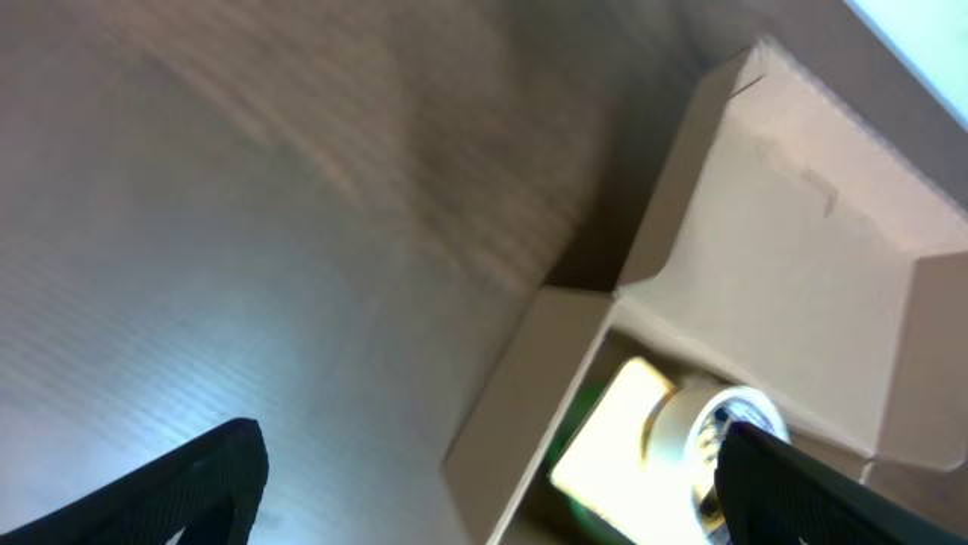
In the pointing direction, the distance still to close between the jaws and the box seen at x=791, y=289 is 6.3 inches.
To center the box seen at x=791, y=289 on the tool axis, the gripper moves 6.4 inches to the right and 2.0 inches down.
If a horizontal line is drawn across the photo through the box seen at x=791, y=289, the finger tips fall below it.
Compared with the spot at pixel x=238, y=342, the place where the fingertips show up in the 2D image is lower.
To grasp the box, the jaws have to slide right.
